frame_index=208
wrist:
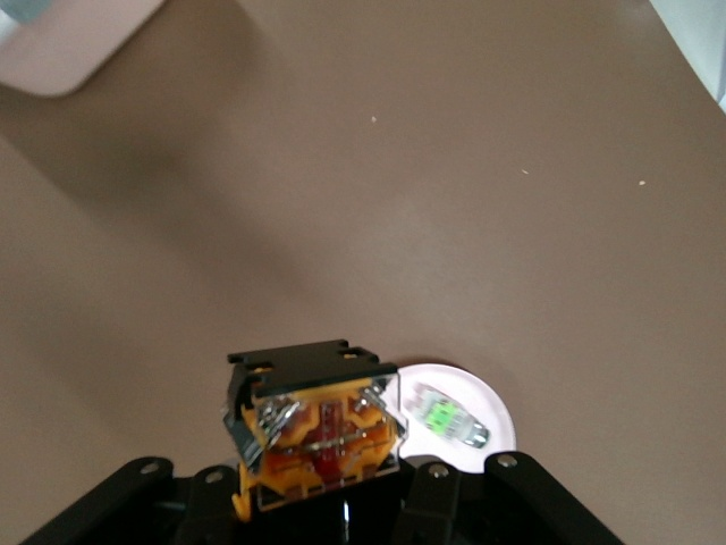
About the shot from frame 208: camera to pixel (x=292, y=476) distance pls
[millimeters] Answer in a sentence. Relative to the camera, pixel (x=292, y=476) sits at a depth of 96 millimeters.
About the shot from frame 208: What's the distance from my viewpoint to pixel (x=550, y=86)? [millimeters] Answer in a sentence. Relative to the camera, pixel (x=550, y=86) sits at a depth of 455 millimeters.
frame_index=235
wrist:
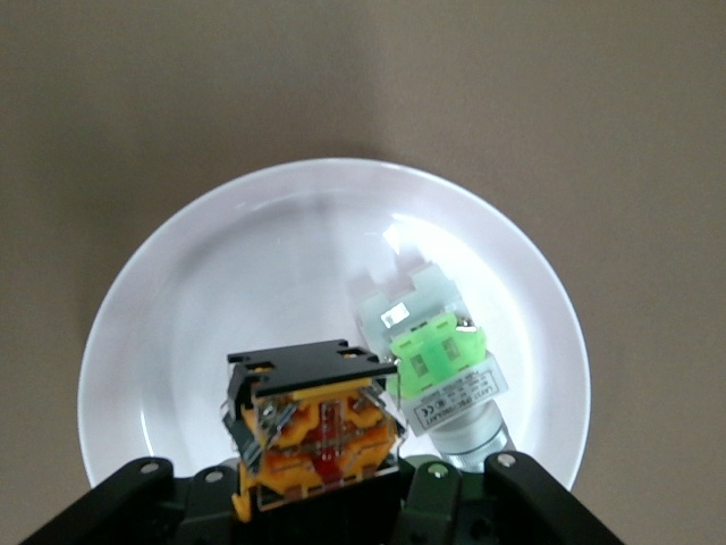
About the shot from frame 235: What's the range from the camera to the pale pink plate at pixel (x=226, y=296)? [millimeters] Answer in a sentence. The pale pink plate at pixel (x=226, y=296) has a depth from the camera of 165 millimeters.
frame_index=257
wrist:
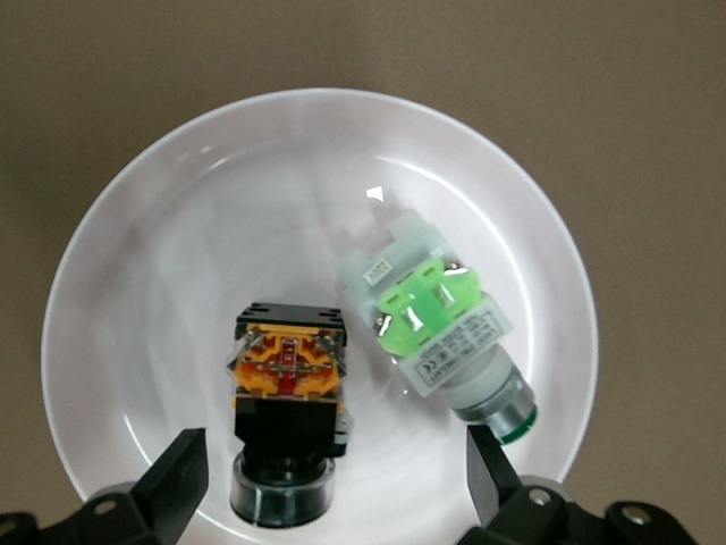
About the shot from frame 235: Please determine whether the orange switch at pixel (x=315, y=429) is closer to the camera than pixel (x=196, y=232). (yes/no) yes
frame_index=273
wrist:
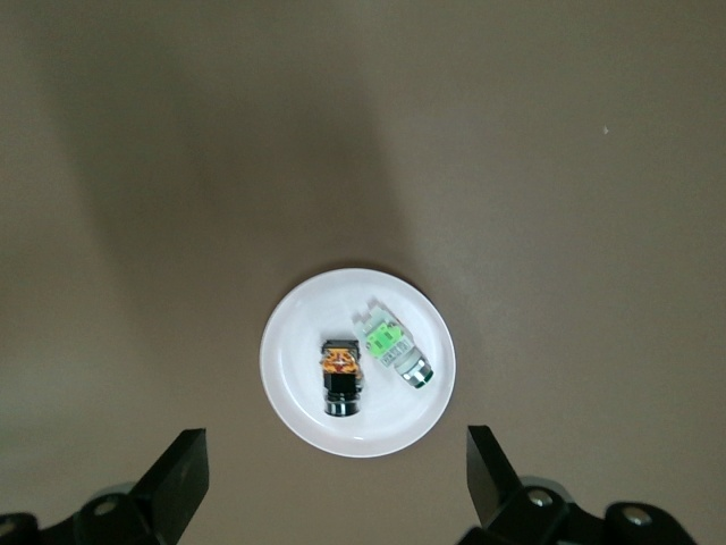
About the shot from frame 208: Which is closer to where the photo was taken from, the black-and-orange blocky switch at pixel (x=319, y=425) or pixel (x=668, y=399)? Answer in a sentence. Depth-wise, of the black-and-orange blocky switch at pixel (x=319, y=425) and pixel (x=668, y=399), the nearer is the black-and-orange blocky switch at pixel (x=319, y=425).
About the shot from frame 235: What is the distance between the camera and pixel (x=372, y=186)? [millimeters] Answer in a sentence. The camera sees pixel (x=372, y=186) at a depth of 156 millimeters.
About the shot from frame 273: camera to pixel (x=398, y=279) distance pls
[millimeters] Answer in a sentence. The distance between the lens and pixel (x=398, y=279) is 400 millimeters.
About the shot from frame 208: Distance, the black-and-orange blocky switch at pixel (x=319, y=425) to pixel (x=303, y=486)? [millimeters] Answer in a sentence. Pixel (x=303, y=486) lies at a distance from the black-and-orange blocky switch at pixel (x=319, y=425) of about 13 millimeters.
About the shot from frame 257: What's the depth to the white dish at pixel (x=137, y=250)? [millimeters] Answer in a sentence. The white dish at pixel (x=137, y=250) lies at roughly 148 millimeters from the camera.
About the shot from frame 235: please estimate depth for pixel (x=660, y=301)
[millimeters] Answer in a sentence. The distance between the lens and pixel (x=660, y=301) is 183 millimeters.
